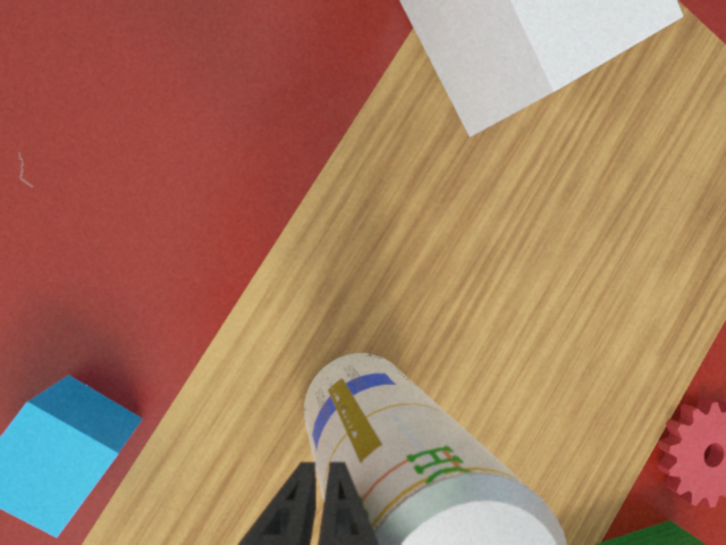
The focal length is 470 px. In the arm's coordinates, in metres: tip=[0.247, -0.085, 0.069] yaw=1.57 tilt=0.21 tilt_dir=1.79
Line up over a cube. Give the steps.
Cube: at (59, 452)
Where the gripper would land: (294, 370)
Gap right in the image: about -0.088 m
Gap up in the image: about -0.016 m
Image right, in the arm's axes = (cos(yaw), sin(yaw)) = (cos(1.57), sin(1.57)) = (0.001, 1.000)
Image up, in the arm's axes = (-sin(yaw), cos(yaw)) = (-1.000, 0.001)
Move = gap right * image right + gap up * image up = -0.088 * (0.001, 1.000) + (-0.016) * (-1.000, 0.001) = (0.016, -0.088) m
New position = tip + move = (0.247, -0.085) + (0.016, -0.088) = (0.263, -0.173) m
Distance to move = sqrt(0.016^2 + (-0.088)^2) = 0.089 m
Lined up to begin with (within 0.02 m)? 0.089 >= 0.02, so no
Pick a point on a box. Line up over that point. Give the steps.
Box: at (525, 47)
Where the gripper would land: (294, 370)
Gap right in the image: about 0.080 m
Gap up in the image: about 0.130 m
Image right, in the arm's axes = (cos(yaw), sin(yaw)) = (cos(1.57), sin(1.57)) = (0.001, 1.000)
Image up, in the arm's axes = (-sin(yaw), cos(yaw)) = (-1.000, 0.001)
Move = gap right * image right + gap up * image up = 0.080 * (0.001, 1.000) + 0.130 * (-1.000, 0.001) = (-0.130, 0.080) m
New position = tip + move = (0.247, -0.085) + (-0.130, 0.080) = (0.117, -0.005) m
Distance to move = sqrt((-0.130)^2 + 0.080^2) = 0.153 m
Lined up to begin with (within 0.02 m)? 0.153 >= 0.02, so no
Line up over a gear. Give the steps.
Gear: at (690, 452)
Where the gripper would land: (294, 370)
Gap right in the image: about 0.221 m
Gap up in the image: about -0.058 m
Image right, in the arm's axes = (cos(yaw), sin(yaw)) = (cos(1.57), sin(1.57)) = (0.001, 1.000)
Image up, in the arm's axes = (-sin(yaw), cos(yaw)) = (-1.000, 0.001)
Move = gap right * image right + gap up * image up = 0.221 * (0.001, 1.000) + (-0.058) * (-1.000, 0.001) = (0.058, 0.221) m
New position = tip + move = (0.247, -0.085) + (0.058, 0.221) = (0.305, 0.136) m
Distance to move = sqrt(0.058^2 + 0.221^2) = 0.228 m
Lined up to begin with (within 0.02 m)? 0.228 >= 0.02, so no
